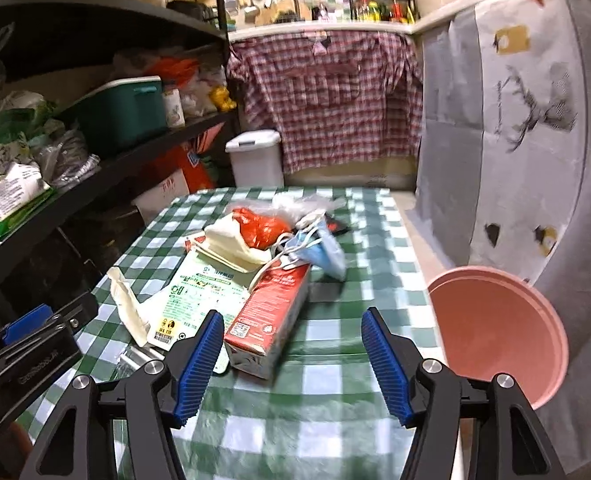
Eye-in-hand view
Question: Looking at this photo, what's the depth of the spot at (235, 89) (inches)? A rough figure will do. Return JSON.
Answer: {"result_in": 41}

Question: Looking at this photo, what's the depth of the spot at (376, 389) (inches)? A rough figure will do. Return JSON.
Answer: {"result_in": 8}

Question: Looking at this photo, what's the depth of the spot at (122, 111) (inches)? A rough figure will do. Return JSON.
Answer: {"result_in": 17}

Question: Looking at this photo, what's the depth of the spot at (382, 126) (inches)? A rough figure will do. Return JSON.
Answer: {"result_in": 42}

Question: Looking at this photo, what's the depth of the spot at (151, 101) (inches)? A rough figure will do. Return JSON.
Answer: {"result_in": 21}

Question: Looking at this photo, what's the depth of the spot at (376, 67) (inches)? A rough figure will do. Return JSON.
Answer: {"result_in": 37}

